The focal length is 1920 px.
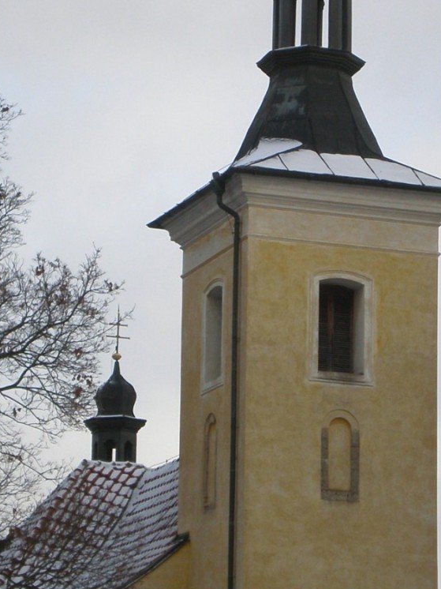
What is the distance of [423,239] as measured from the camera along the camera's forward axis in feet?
88.6

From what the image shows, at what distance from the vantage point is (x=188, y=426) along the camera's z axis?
91.3ft

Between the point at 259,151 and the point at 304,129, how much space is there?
857 mm

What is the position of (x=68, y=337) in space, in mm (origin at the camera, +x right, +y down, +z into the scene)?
(-1496, 422, 18891)

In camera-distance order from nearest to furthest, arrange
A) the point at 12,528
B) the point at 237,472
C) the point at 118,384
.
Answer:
the point at 12,528
the point at 237,472
the point at 118,384

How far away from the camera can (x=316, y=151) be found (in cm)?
2709

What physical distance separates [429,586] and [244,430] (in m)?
3.23

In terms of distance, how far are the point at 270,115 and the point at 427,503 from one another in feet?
19.9

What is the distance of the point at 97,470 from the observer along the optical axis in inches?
1302

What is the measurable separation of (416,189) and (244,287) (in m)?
2.81

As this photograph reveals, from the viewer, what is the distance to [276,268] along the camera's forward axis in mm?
26159

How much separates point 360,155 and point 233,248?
237 centimetres

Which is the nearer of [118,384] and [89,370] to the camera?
[89,370]

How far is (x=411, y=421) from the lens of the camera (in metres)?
26.3

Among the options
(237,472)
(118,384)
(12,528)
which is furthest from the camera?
(118,384)

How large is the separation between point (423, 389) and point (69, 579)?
28.0ft

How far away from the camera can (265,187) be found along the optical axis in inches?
1029

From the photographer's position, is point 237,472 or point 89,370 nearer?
point 89,370

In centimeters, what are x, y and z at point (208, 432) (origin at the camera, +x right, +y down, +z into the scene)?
(-17, 193, 2706)

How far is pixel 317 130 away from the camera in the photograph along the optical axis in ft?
89.9

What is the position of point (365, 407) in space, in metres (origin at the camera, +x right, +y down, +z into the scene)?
(1.97, 1.52, 26.13)

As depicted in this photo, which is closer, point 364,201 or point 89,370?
point 89,370

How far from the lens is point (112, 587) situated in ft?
70.0
